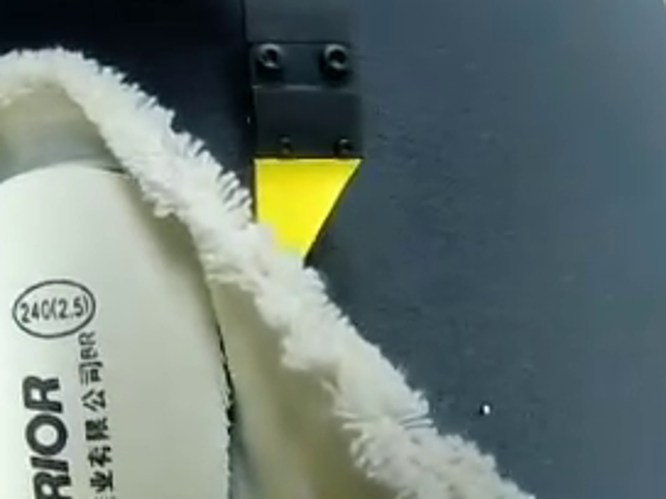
viewer distance to the spot at pixel column 588, row 404 (centimeters) = 13.3
Euclidean the spot at pixel column 57, row 147–the spot at pixel column 233, row 448 (centimeters) = 7.0
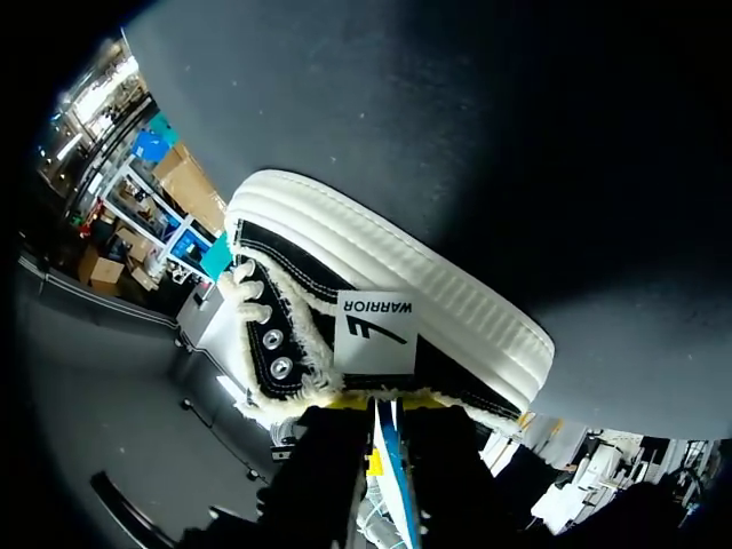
viewer distance to the spot at pixel column 238, row 165 (centimeters) = 16.8
Euclidean the spot at pixel column 253, row 114–the spot at pixel column 236, row 447 (centimeters) = 389.9
